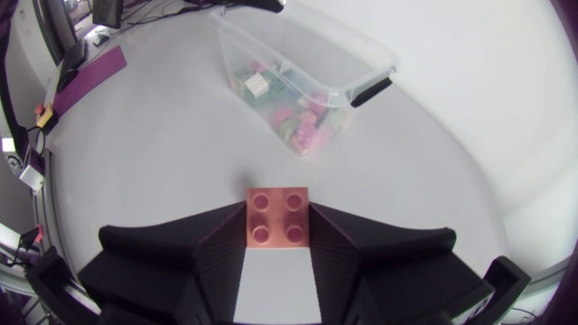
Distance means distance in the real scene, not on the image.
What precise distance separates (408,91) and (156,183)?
2.169 ft

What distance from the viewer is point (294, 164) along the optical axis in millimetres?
342

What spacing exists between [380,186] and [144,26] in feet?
3.402

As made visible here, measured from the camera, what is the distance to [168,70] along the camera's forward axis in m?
0.455

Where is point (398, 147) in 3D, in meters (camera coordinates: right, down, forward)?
(0.249, -0.010, 0.384)

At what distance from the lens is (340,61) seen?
337mm

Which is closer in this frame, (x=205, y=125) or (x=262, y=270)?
(x=262, y=270)

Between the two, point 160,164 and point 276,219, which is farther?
point 160,164

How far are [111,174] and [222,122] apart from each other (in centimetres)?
24.9

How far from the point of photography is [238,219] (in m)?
0.082

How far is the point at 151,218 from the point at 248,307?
19.8 centimetres

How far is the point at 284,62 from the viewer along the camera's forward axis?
205 mm

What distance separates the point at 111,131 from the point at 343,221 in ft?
1.604

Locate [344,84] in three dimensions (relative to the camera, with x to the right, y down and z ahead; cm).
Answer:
(12.0, -12.7, 35.9)

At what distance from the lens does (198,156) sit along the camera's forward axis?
1.092 ft

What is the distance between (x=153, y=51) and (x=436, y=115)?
889 mm

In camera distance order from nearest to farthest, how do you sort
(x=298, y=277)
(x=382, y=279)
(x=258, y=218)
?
(x=382, y=279), (x=258, y=218), (x=298, y=277)

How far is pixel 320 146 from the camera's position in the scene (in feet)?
1.185

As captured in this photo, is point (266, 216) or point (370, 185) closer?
point (266, 216)

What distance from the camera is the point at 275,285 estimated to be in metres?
0.238

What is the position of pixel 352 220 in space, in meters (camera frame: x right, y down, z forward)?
(0.025, 0.024, 0.066)

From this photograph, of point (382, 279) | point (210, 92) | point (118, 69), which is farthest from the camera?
point (118, 69)

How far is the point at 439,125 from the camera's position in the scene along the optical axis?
0.449 metres
